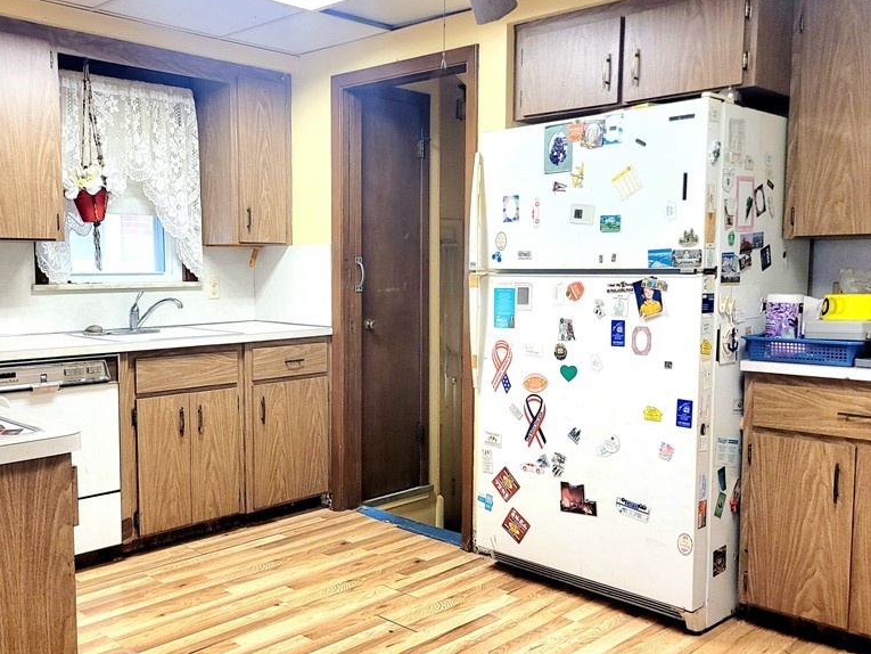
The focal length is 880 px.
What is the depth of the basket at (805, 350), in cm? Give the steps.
Edges: (744, 347), (863, 353)
True size ~ 38.4 cm
Apparent size = sqrt((863 - 744)**2 + (353 - 347)**2) = 119 px
Depth = focal length * true size / apparent size = 880 * 38.4 / 119 = 284.0 cm
